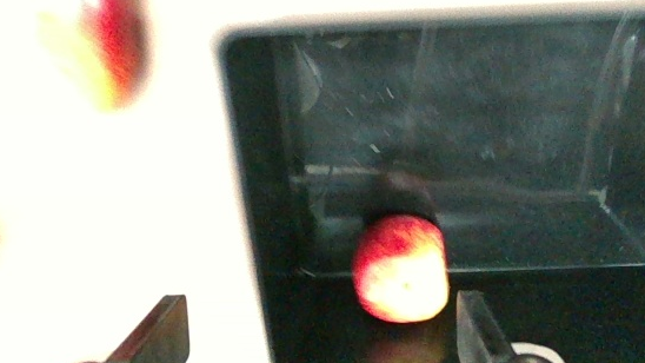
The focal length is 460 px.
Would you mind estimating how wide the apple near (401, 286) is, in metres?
0.070
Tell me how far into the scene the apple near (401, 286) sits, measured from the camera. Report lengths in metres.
0.320
